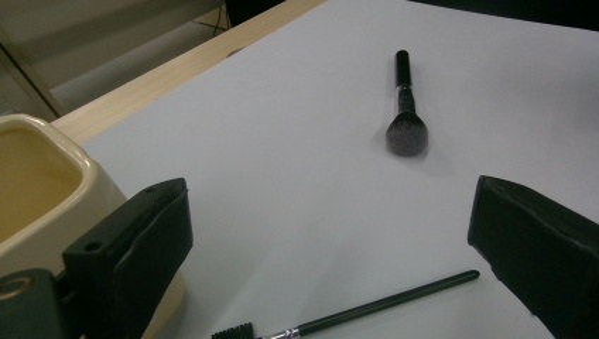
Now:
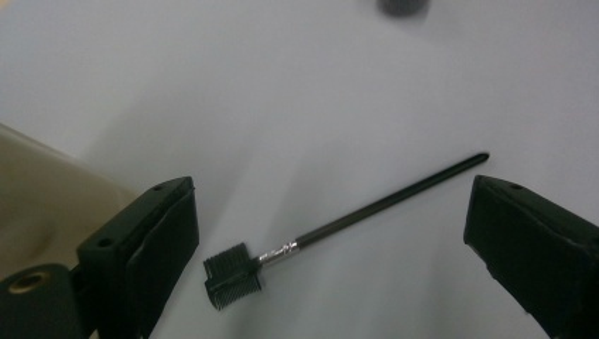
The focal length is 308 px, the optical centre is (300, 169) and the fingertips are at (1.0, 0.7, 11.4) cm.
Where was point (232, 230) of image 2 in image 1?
[243, 310]
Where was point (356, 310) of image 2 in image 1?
out of view
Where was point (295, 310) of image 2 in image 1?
out of view
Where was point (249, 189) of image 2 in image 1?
[264, 275]
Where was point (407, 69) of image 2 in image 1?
[408, 195]
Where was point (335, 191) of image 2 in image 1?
[339, 286]
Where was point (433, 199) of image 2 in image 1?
[426, 308]
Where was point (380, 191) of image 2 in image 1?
[379, 293]
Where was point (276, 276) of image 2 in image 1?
out of view
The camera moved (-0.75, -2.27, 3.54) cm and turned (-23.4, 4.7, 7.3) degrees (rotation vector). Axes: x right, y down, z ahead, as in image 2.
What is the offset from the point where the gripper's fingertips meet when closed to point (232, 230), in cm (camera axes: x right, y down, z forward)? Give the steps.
Match in image 1: (243, 310)
Lens distortion: small
Without the rotation = (243, 310) rotated by (23.4, -4.7, -7.3) degrees = (232, 184)
Parallax in y = 184 − 230 = -46 px
Pixels from centre = 184 − 169 = 15 px
Depth = (focal length × move down − pixels from centre × move ahead) ÷ parallax = (308 × (-2.27) − 15 × 3.54) ÷ (-46) = (-699.16 − 53.1) ÷ (-46) = -752.26 ÷ (-46) = 16.4 cm
Right of the camera = (x − centre x) × depth ÷ focal length = (232 − 300) × 16.4 ÷ 308 = -3.6 cm
Down from the camera = (y − centre y) × depth ÷ focal length = (230 − 169) × 16.4 ÷ 308 = 3.2 cm
From the fingertips = (right, down, depth) − fingertips = (-3.6, 3.2, 16.4) − (1.0, 0.7, 11.4) = (-4.6, 2.5, 5.0) cm
If I closed now, would that point be between the fingertips? no
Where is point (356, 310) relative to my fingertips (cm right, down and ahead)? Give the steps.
Match in image 1: out of view, so can't triangulate
Depth ≈ 14.7 cm
Right of the camera = (x − centre x) × depth ÷ focal length = (356 − 300) × 14.7 ÷ 308 = 2.7 cm
Down from the camera = (y − centre y) × depth ÷ focal length = (310 − 169) × 14.7 ÷ 308 = 6.7 cm
From the fingertips = (right, down, depth) − fingertips = (2.7, 6.7, 14.7) − (1.0, 0.7, 11.4) = (1.7, 6.0, 3.3) cm
If I closed now, would that point be between the fingertips? no
